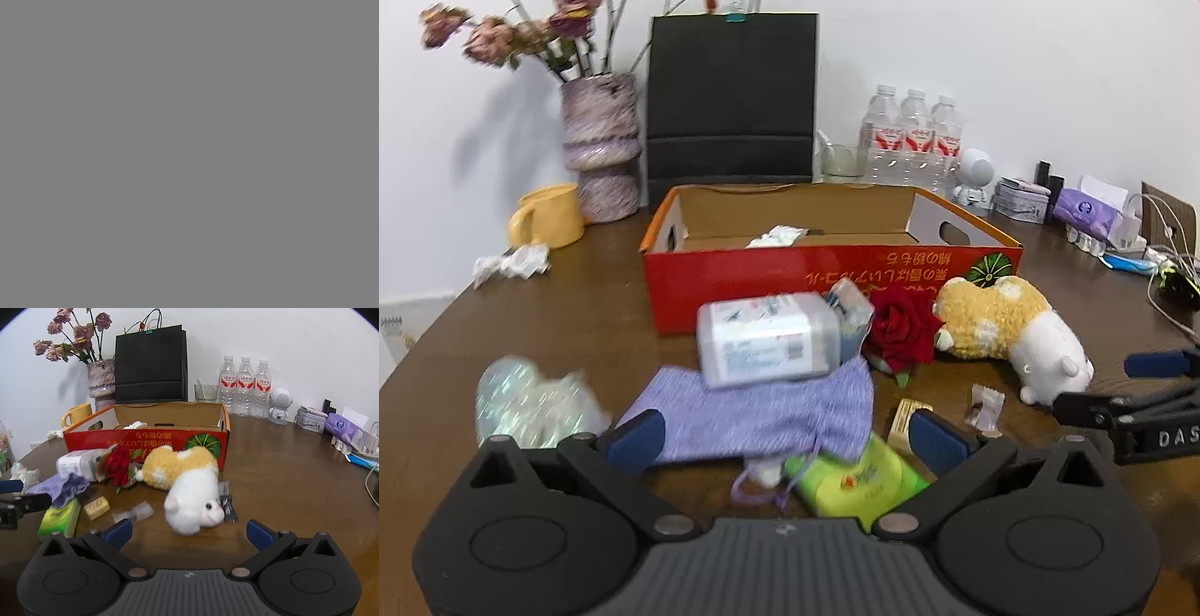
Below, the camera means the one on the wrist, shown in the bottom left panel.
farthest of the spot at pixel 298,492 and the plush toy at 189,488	the spot at pixel 298,492
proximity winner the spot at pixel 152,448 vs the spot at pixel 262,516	the spot at pixel 262,516
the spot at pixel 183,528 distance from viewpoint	17.6 cm
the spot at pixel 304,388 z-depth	53.0 cm
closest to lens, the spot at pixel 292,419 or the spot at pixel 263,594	the spot at pixel 263,594
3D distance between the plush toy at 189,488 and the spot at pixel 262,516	10.8 cm
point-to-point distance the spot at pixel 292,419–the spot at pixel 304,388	15.1 cm
